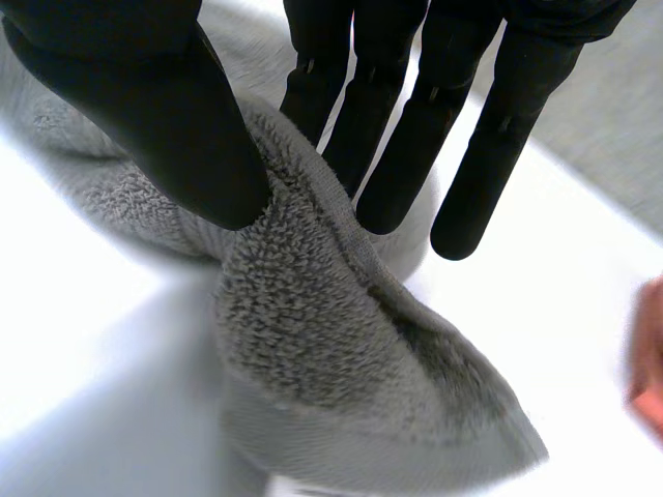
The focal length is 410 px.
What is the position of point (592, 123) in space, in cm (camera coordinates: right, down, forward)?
(35.4, -16.3, 54.1)

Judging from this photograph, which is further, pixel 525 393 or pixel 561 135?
pixel 561 135

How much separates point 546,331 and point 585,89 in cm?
43.1

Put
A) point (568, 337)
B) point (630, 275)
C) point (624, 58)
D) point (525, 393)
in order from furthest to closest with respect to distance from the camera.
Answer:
point (624, 58), point (630, 275), point (568, 337), point (525, 393)

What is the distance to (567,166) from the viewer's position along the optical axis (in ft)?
1.868

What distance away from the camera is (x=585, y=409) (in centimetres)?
22.3

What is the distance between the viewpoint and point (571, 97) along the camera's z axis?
54.5cm

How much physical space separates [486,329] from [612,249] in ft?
0.884

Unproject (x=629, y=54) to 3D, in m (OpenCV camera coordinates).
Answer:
(0.370, -0.234, 0.496)

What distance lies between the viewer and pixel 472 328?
0.762ft

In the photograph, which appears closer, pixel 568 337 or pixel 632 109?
pixel 568 337

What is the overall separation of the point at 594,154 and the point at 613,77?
9.8 centimetres

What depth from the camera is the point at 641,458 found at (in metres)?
0.214

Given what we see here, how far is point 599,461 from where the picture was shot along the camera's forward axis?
0.202 m

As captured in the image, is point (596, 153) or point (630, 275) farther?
point (596, 153)

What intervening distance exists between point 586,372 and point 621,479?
2.42 inches

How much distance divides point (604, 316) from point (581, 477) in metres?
0.149

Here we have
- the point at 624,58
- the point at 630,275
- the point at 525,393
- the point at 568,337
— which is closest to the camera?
the point at 525,393

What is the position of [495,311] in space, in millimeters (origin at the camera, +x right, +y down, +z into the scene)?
(103, 41, 251)

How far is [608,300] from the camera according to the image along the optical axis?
0.320 meters

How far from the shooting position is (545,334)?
25.4 cm

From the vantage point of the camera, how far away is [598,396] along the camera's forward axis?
0.769ft

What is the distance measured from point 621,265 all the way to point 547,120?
10.57 inches
